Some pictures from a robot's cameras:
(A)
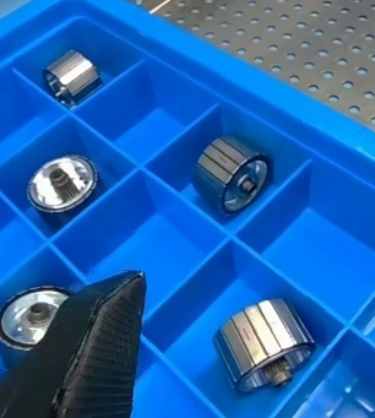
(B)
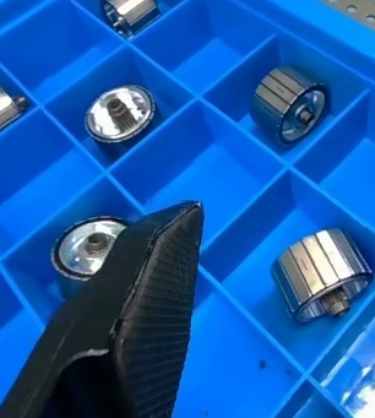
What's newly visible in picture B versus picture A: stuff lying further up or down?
down
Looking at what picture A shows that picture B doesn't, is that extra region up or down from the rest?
up
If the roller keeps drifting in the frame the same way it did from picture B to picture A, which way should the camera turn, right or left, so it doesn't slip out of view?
left
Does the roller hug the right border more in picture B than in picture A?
yes
